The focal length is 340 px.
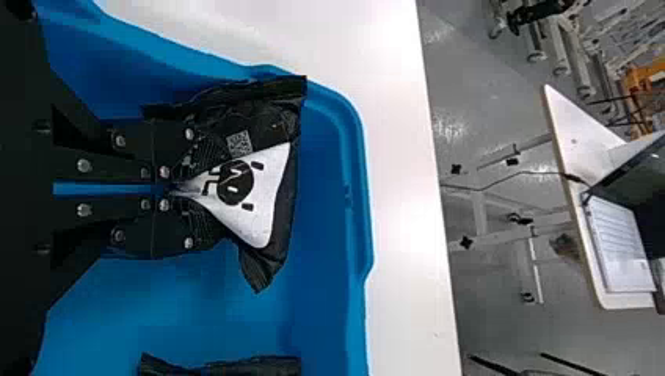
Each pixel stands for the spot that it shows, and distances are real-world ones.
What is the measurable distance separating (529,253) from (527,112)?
1269 millimetres

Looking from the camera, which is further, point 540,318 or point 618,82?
point 618,82

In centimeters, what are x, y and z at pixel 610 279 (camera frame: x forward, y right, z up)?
(79.9, 64.7, -22.1)

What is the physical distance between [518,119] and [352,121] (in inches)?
105.33

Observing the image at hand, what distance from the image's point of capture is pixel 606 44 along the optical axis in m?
4.173

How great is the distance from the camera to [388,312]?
1.015ft

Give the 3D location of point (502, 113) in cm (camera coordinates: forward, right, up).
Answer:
(236.6, 115.0, 51.0)

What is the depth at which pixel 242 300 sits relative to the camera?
22.8cm

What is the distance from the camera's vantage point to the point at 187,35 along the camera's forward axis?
0.259 metres

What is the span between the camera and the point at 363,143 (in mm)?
233

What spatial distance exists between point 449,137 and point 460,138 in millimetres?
108

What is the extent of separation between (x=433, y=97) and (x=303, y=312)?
1838 mm

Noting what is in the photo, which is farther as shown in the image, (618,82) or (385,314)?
(618,82)

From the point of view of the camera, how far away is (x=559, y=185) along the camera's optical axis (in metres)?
2.680

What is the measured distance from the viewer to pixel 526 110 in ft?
8.653

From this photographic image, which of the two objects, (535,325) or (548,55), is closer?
(535,325)

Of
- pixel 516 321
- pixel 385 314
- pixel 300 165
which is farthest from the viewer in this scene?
pixel 516 321

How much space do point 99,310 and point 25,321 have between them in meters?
0.109

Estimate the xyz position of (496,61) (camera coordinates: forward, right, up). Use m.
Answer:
(2.513, 1.177, 0.927)

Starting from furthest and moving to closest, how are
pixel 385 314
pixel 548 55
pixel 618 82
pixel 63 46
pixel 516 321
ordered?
pixel 618 82 > pixel 548 55 > pixel 516 321 > pixel 385 314 > pixel 63 46

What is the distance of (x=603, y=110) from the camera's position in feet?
12.944

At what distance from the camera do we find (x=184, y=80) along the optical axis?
0.617 ft

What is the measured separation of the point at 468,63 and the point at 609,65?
343.9 centimetres
